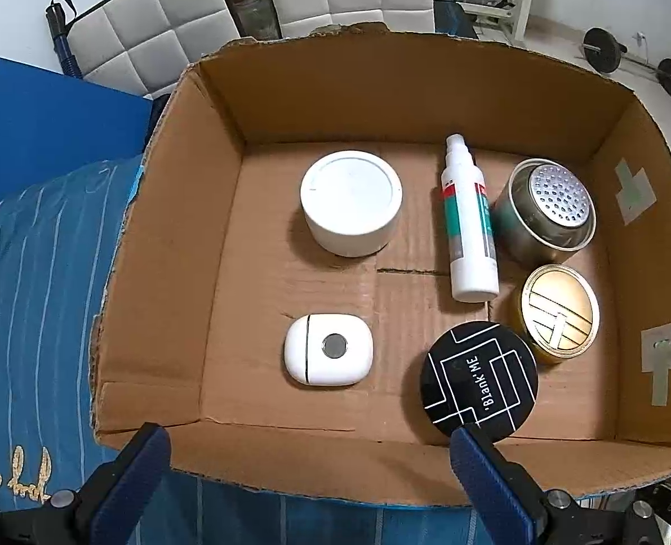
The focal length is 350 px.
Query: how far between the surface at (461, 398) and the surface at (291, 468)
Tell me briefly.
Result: It's about 4 in.
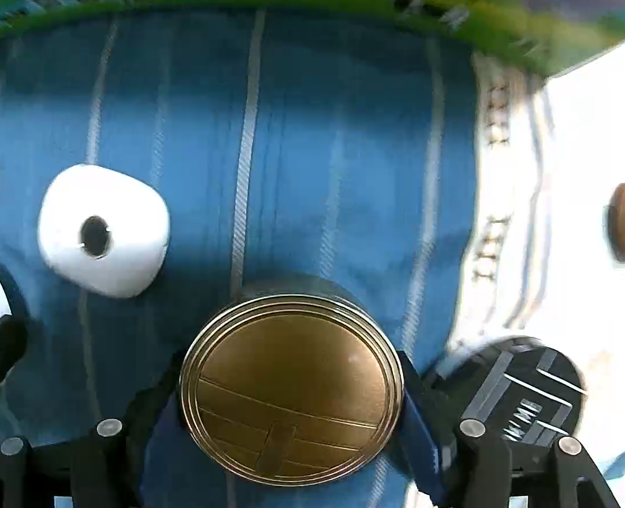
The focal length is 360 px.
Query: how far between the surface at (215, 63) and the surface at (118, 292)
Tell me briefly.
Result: It's about 4 in.
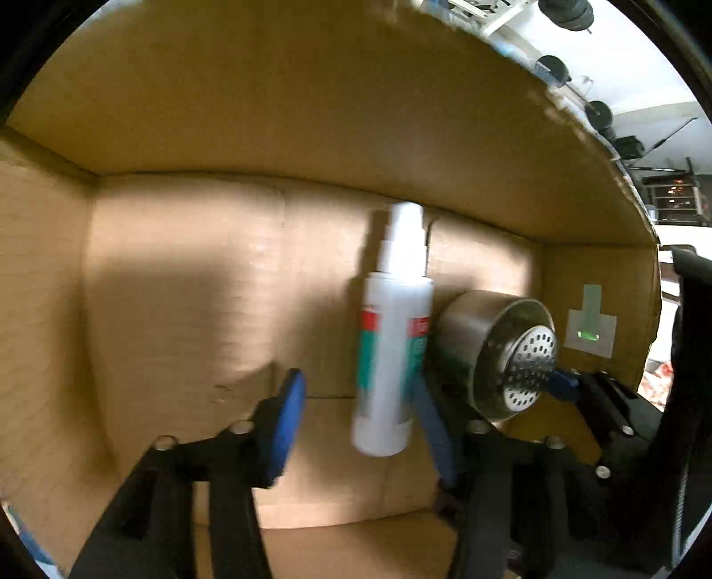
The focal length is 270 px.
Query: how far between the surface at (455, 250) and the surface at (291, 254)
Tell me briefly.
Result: It's about 3 in.
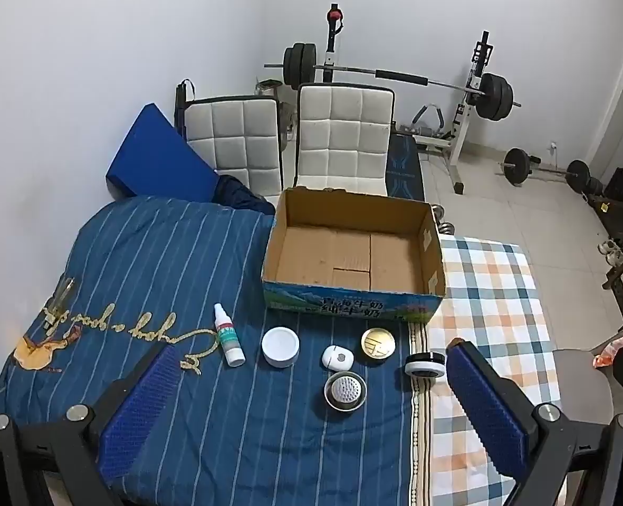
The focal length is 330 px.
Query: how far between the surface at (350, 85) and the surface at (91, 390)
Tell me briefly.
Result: It's about 51 in.
